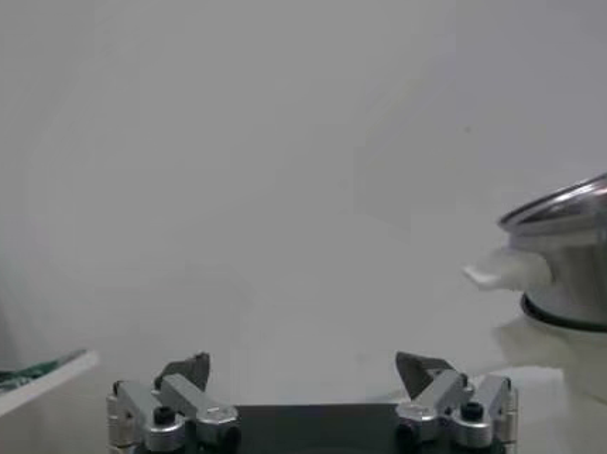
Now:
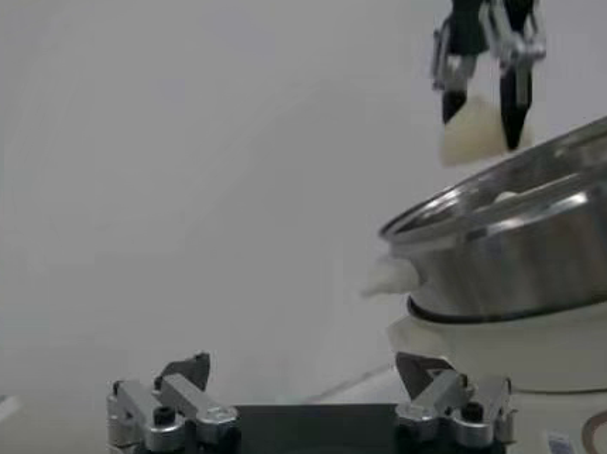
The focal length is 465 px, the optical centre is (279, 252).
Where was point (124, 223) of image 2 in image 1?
[213, 193]
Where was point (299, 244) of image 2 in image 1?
[389, 232]
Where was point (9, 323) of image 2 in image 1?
[95, 280]
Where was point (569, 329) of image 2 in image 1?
out of view
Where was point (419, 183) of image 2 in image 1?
[530, 179]
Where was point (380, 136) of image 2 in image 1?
[491, 123]
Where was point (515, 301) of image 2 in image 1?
out of view
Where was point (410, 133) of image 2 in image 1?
[525, 122]
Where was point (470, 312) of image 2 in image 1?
out of view
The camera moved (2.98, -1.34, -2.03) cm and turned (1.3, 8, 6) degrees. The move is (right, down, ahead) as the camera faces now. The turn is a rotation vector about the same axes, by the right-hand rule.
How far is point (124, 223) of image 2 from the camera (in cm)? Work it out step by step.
Same point in image 1: (213, 193)
Lens distortion: small
Without the rotation = (213, 193) rotated by (-1.3, -8, -6) degrees = (140, 213)
Disparity in x = 140 - 124 = 16 px
Pixels from centre = 140 - 279 = -139 px
Depth = (focal length * move right - pixels from centre * move ahead) / disparity = (465 * 2.98 - (-139) * (-2.03)) / 16 = (1385.7 - 282.17) / 16 = 1103.53 / 16 = 69.0 cm
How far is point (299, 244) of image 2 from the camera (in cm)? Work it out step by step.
Same point in image 1: (389, 232)
Lens distortion: small
Without the rotation = (389, 232) rotated by (-1.3, -8, -6) degrees = (320, 235)
Disparity in x = 320 - 299 = 21 px
Pixels from centre = 320 - 279 = 41 px
Depth = (focal length * move right - pixels from centre * move ahead) / disparity = (465 * 2.98 - 41 * (-2.03)) / 21 = (1385.7 - (-83.23)) / 21 = 1468.93 / 21 = 69.9 cm
